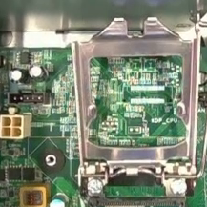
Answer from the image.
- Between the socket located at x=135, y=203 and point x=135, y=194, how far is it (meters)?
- 0.005 m
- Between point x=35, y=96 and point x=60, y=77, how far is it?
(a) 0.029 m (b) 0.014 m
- b
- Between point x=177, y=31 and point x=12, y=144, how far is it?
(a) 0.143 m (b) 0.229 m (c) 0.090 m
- c
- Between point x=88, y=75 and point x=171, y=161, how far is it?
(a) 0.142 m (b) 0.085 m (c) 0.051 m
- c
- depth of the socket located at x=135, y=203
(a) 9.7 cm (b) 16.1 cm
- b
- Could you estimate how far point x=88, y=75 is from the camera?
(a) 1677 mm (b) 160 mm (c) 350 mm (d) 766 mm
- b
